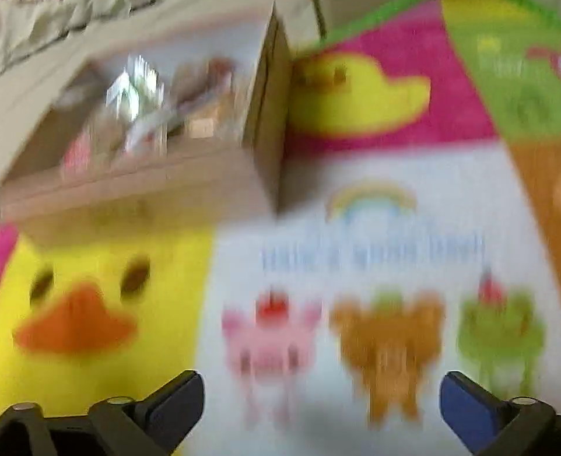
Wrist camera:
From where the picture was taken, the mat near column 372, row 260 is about 9.1 inches away.
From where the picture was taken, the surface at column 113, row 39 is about 31.2 inches away.
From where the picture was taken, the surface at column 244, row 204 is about 10.1 inches away.
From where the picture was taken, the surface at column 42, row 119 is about 12.5 inches away.
